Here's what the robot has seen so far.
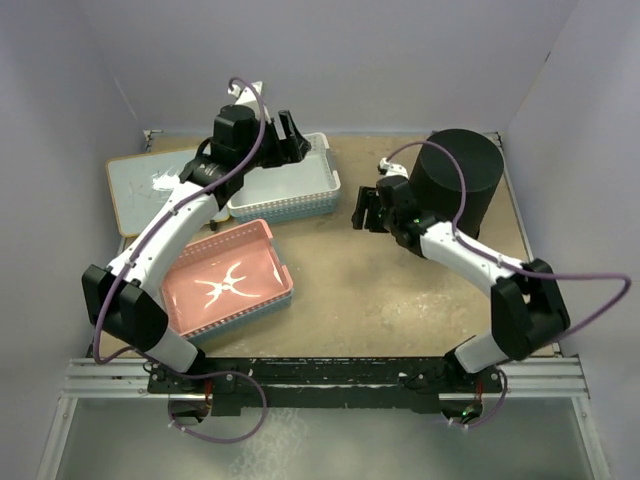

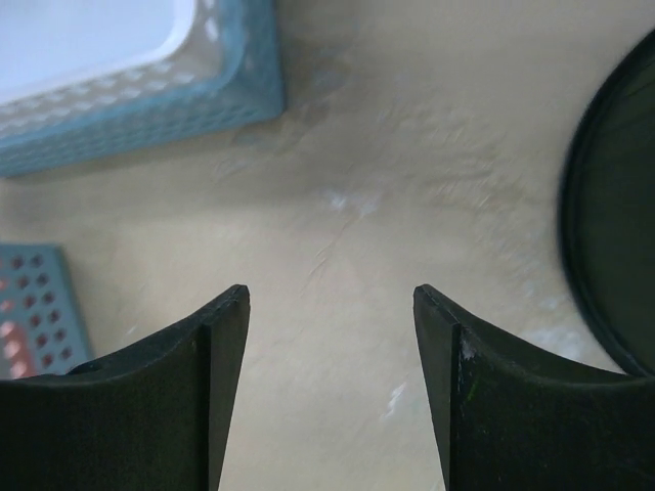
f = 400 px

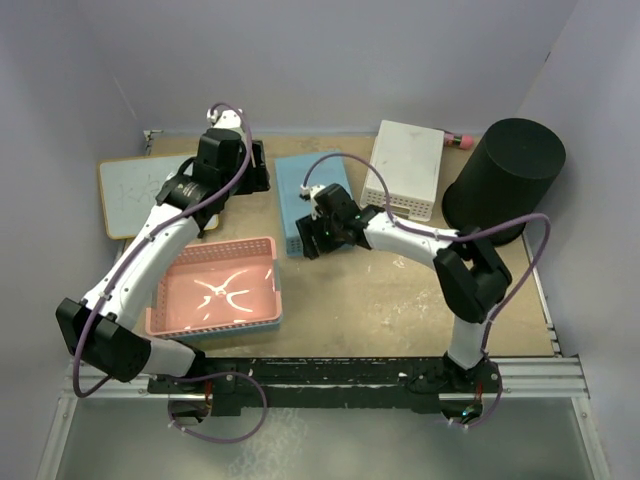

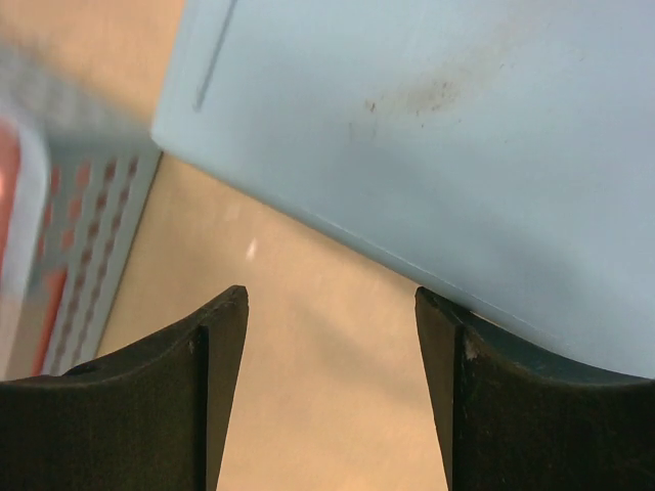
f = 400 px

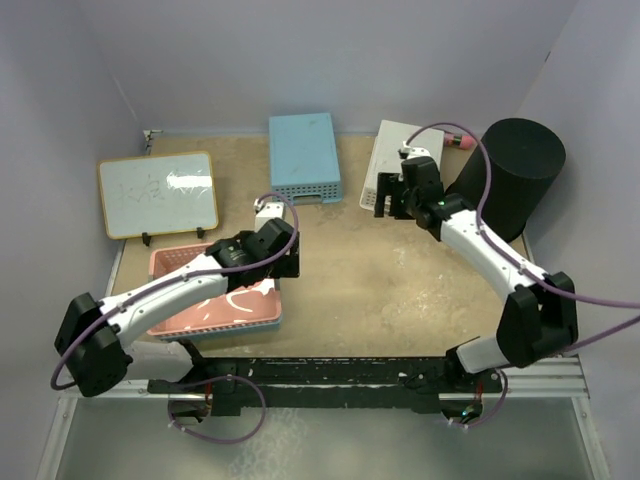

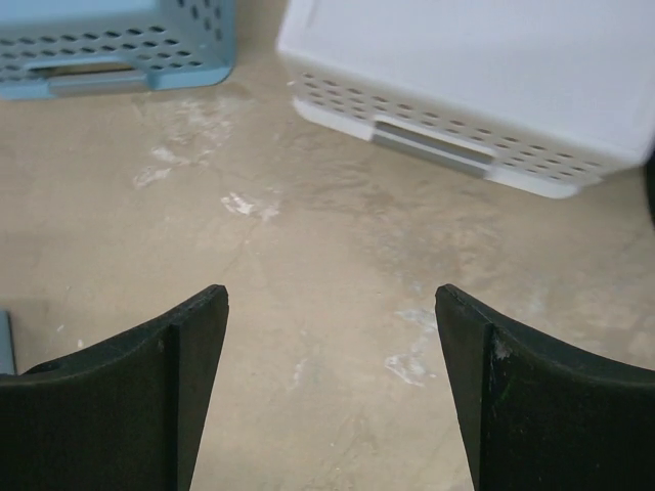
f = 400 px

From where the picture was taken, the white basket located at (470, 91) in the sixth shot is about 194 millimetres away.
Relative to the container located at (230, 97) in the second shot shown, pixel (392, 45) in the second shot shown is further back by 37 millimetres.
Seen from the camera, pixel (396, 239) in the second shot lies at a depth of 250 millimetres.
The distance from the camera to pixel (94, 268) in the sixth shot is 324 millimetres.
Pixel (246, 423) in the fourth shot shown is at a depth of 241 millimetres.
